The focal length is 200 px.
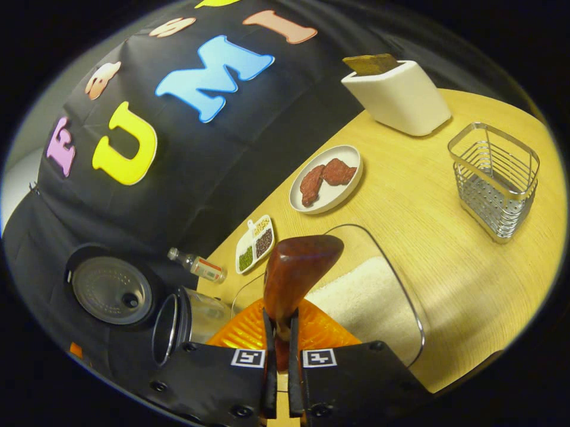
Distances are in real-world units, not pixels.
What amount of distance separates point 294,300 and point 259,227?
18.10 inches

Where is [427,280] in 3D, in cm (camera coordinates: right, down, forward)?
(16.5, 8.7, 16.2)

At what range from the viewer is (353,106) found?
590mm

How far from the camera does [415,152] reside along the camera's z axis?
281 millimetres

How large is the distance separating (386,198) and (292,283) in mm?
272

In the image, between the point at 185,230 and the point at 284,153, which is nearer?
the point at 284,153

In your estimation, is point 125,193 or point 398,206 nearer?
point 398,206

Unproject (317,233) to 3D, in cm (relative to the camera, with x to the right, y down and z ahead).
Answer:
(6.4, 4.4, 36.7)

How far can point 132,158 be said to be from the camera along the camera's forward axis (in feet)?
1.842

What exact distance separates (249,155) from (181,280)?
849 mm

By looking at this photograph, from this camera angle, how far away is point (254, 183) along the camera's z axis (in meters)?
0.702

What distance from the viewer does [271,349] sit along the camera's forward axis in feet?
0.223

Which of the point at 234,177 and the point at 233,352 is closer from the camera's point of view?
the point at 233,352

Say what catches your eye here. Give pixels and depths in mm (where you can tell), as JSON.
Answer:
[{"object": "clear container", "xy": [400, 279]}, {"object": "little divided dish", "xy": [255, 242], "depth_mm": 509}, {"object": "wooden table", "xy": [459, 284]}, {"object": "round plate", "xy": [326, 178], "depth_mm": 423}, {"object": "wooden spoon", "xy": [295, 276], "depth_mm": 78}, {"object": "small bottle", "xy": [198, 267], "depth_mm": 508}]

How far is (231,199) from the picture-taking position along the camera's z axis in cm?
72.2

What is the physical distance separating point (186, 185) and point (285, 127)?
17.48 inches

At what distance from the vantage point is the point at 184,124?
1.795 ft

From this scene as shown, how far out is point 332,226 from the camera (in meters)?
0.349
